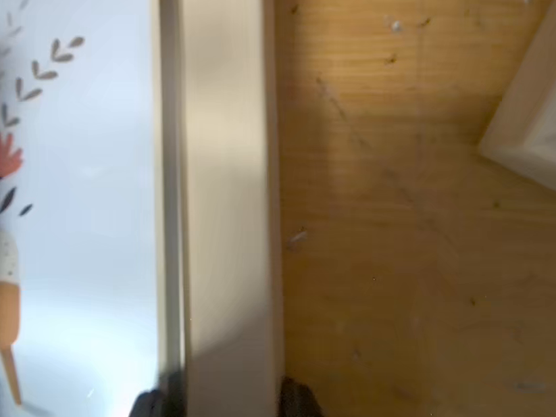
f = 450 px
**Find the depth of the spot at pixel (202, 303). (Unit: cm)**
8.4 cm.

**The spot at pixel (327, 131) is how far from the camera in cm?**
10.0 cm.

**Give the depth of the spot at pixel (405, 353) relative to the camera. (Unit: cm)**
10.2 cm.

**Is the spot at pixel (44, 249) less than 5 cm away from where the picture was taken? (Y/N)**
N.

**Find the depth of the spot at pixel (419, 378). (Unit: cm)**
10.2 cm.

